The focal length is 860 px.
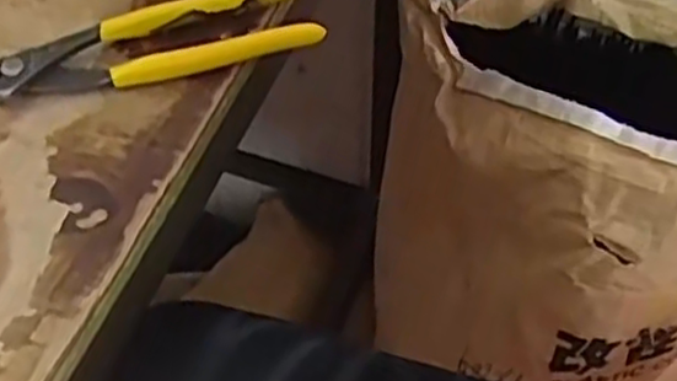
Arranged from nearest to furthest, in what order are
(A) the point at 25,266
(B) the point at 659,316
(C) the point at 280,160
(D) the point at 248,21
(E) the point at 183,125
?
(A) the point at 25,266, (E) the point at 183,125, (D) the point at 248,21, (B) the point at 659,316, (C) the point at 280,160

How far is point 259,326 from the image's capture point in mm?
425

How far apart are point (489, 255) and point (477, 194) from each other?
0.05 m

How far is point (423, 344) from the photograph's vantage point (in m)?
0.81

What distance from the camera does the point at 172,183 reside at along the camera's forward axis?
0.41 meters

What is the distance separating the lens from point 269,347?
0.41m

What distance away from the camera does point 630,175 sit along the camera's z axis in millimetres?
565

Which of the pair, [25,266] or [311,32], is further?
[311,32]

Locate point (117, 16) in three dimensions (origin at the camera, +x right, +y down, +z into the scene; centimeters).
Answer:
(-11.2, -8.8, 44.1)

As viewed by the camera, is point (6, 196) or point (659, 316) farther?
point (659, 316)

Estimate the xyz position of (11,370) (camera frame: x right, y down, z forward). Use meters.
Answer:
(-0.131, 0.072, 0.348)

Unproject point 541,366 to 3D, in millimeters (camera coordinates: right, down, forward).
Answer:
(169, 147, 706)

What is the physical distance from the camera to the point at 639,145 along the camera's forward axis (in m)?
0.56

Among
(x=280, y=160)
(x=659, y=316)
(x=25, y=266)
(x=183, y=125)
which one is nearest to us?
(x=25, y=266)

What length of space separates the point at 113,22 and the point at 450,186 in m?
0.36

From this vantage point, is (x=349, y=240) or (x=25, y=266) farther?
(x=349, y=240)

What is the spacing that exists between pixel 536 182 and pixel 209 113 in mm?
288

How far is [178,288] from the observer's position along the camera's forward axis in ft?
3.71

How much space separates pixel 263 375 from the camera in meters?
0.41

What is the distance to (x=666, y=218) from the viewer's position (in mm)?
574

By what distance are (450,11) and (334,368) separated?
43.0cm

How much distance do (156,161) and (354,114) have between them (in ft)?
1.84

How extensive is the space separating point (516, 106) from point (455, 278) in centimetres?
19.7
